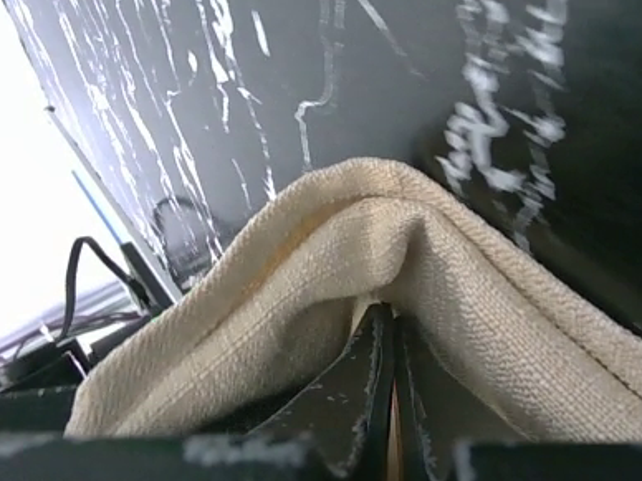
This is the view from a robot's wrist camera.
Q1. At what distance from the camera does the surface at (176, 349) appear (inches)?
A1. That's 4.7 inches.

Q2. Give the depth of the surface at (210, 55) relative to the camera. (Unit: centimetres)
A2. Roughly 18.8 centimetres.

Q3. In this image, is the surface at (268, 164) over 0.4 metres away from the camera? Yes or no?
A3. no

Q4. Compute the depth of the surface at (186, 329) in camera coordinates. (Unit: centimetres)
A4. 11.9 centimetres.

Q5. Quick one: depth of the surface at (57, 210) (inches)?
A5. Around 31.1 inches.

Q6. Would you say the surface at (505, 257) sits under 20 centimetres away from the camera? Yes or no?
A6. yes

